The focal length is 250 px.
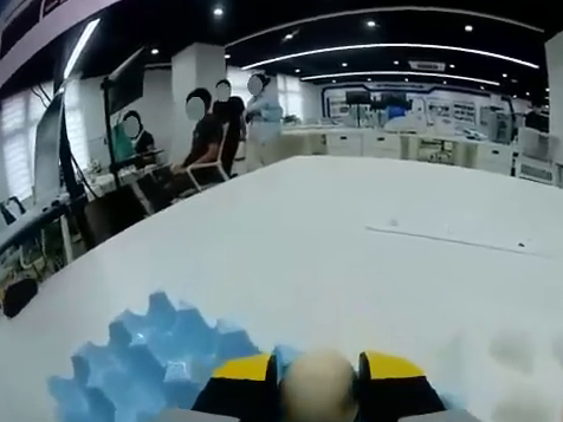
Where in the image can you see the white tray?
[532,359]

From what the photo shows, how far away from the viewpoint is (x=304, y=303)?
0.212 m

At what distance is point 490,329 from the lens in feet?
0.433

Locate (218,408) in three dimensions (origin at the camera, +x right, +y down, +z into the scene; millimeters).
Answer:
(-23, 61, 59)

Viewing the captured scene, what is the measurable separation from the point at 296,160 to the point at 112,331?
2.744 feet

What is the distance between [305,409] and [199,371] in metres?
0.070

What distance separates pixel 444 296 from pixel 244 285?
0.198 metres

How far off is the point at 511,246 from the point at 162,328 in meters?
0.411

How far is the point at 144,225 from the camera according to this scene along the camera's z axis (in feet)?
1.559

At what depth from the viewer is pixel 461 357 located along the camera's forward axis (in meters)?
0.120

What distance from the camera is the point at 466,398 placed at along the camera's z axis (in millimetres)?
88

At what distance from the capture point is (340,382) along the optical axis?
8.2 centimetres

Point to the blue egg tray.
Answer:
(142, 377)

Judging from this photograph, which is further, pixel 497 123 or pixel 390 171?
pixel 497 123

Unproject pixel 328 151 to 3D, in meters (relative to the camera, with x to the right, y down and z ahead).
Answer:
(0.500, -0.660, 2.674)

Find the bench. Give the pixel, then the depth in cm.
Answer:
(384, 265), 24.6 cm

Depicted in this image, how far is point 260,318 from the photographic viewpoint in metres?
0.199

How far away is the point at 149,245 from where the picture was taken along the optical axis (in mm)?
376

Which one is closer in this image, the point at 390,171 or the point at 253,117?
the point at 390,171

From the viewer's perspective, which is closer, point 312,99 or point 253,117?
point 253,117
